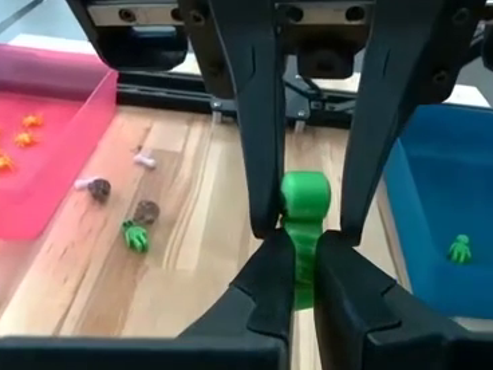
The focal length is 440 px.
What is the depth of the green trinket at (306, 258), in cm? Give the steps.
Real size: about 3.3 cm
Endpoints: (306, 170), (306, 309)
Size in pixels = 309 - 170 = 139 px
Distance from the camera = focal length * real size / size in pixels = 440 * 3.3 / 139 = 10.4 cm
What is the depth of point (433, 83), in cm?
14.4
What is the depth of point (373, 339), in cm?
5.8
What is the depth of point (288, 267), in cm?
8.1
